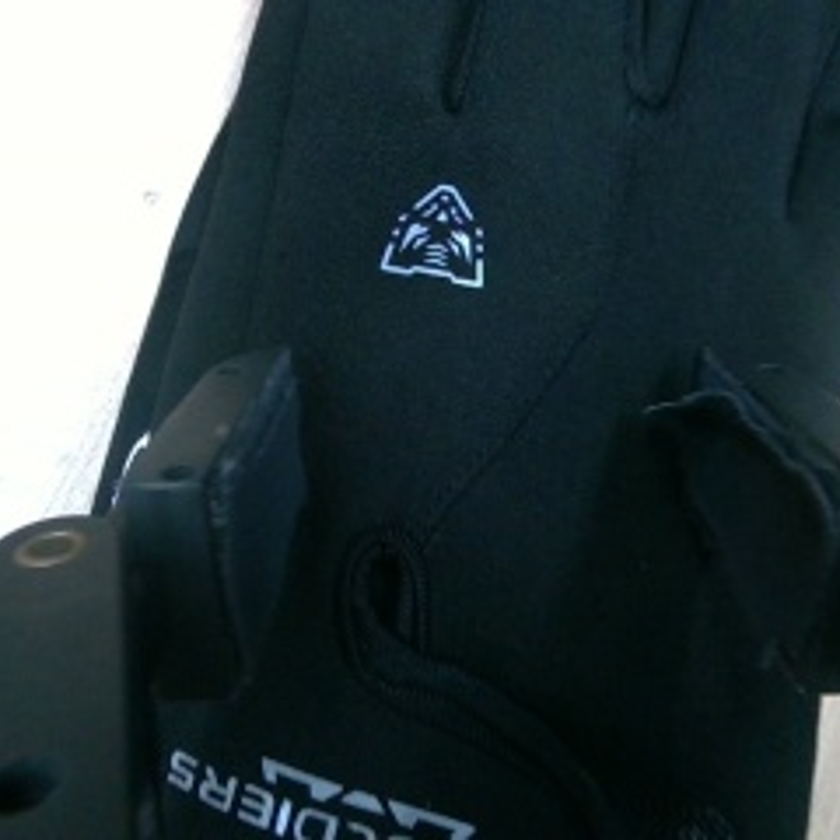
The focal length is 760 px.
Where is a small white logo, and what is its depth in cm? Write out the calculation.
Pixel: (435, 236)
Opposite edges: (430, 274), (446, 184)
Span in pixels = √((446 - 430)² + (274 - 184)²) = 91 px
True span ≈ 1.2 cm
Distance = focal length × true span / span in pixels = 760 × 1.2 / 91 = 10.0 cm
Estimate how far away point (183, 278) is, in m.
0.12
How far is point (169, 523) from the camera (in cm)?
6.8
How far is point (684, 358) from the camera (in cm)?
9.9
